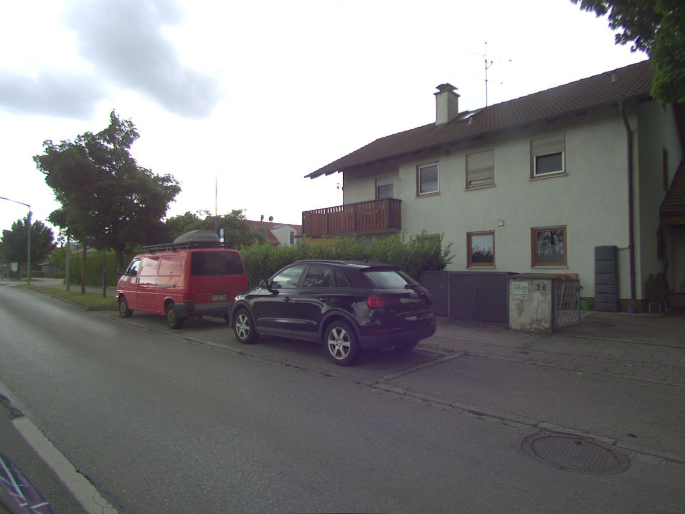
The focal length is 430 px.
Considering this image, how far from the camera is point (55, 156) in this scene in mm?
14416

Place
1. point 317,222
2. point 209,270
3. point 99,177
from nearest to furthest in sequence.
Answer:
point 209,270
point 99,177
point 317,222

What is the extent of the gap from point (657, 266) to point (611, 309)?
2748 millimetres

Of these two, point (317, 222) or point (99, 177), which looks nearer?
point (99, 177)

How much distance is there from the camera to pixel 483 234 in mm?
14897

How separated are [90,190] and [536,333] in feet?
48.2

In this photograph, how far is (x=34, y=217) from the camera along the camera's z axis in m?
46.1

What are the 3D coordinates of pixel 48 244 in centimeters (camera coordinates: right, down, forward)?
(-3179, -130, 4625)

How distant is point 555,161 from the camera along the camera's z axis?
1339cm

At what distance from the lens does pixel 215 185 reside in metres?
19.3

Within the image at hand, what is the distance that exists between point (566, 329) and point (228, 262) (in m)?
7.98

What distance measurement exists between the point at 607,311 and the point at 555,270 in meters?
1.88

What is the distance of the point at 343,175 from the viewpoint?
20740 millimetres

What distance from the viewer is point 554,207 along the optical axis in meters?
13.2

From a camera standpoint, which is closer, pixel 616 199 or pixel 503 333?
pixel 503 333

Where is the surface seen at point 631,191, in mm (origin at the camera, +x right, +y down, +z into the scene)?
(8001, -1755, 11800)

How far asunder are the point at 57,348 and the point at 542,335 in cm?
964

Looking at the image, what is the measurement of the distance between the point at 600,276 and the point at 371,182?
33.9 ft

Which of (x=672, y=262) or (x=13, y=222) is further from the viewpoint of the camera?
(x=13, y=222)

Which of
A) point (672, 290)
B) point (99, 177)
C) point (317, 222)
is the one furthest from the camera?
point (317, 222)

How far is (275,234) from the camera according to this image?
75.3 meters

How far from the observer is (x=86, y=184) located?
14258 mm

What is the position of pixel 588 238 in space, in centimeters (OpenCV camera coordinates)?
(722, -53, 1254)
